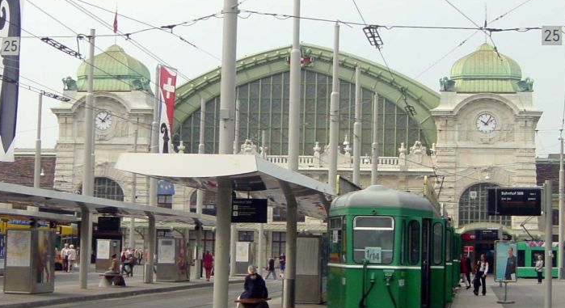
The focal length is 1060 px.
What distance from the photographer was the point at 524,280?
226ft

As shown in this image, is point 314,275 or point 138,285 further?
point 138,285

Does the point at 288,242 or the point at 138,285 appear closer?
the point at 288,242

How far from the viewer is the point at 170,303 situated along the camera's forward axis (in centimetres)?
3314

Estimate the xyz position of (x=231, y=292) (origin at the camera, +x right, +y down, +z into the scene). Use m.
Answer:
(-2.05, 5.55, 42.59)

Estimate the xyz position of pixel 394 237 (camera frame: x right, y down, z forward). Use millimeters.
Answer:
(2051, 1531, 19448)

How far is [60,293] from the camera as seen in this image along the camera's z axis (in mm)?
33864

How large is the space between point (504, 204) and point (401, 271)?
3.16 metres

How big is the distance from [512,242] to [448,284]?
38627 millimetres

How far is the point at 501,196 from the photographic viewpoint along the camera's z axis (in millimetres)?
21250

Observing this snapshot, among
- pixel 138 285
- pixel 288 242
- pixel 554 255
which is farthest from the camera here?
pixel 554 255

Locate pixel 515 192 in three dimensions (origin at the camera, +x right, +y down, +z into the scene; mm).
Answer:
(4636, 773, 21044)

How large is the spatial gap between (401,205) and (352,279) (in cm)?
163

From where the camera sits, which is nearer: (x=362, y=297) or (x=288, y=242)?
(x=362, y=297)

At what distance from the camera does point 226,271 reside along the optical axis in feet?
65.4

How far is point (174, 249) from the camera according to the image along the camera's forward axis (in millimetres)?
46369

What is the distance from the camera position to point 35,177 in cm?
5458

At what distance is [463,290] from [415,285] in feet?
96.1

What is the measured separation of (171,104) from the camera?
144 ft

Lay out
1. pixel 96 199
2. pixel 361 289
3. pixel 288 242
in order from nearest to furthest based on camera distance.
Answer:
pixel 361 289 → pixel 288 242 → pixel 96 199

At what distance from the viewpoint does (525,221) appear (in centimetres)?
7220

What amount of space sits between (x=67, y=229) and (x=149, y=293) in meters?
30.2

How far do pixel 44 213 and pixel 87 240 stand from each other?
63.1 ft
